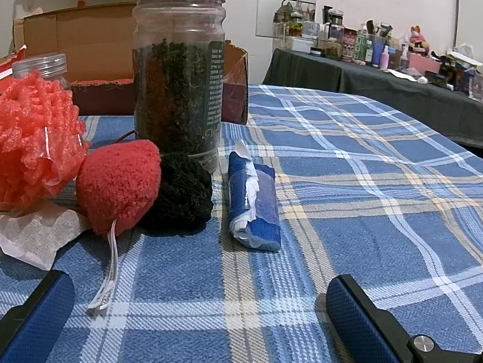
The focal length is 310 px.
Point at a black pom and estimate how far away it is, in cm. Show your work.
Position in the image: (183, 206)
Edge pixels: (171, 231), (195, 160)
Apparent span = √((195 − 171)² + (231 − 160)²) = 75 px
Physical span ≈ 3.6 cm
Depth = focal length × physical span / apparent span = 310 × 3.6 / 75 = 14.9 cm
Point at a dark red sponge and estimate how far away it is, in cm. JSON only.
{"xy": [120, 178], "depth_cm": 11.9}
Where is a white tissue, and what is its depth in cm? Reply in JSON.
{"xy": [31, 238], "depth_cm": 11.6}
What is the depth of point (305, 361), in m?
0.084
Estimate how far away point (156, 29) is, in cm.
15.3
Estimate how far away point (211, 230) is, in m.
0.149
